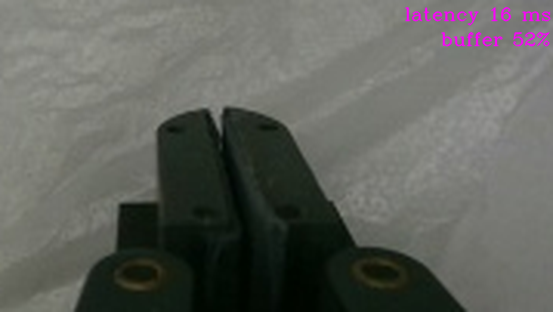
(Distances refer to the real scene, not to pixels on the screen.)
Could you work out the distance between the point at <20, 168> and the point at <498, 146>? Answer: 82 mm
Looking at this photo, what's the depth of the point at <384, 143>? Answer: 116 mm
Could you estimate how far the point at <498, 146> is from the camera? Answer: 116 mm
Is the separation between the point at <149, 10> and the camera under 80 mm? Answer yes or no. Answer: No
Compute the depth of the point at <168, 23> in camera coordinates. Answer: 125 mm
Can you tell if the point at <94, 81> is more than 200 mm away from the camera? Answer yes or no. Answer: No
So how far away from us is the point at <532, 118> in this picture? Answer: 117 mm
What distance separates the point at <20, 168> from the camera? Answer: 116 mm
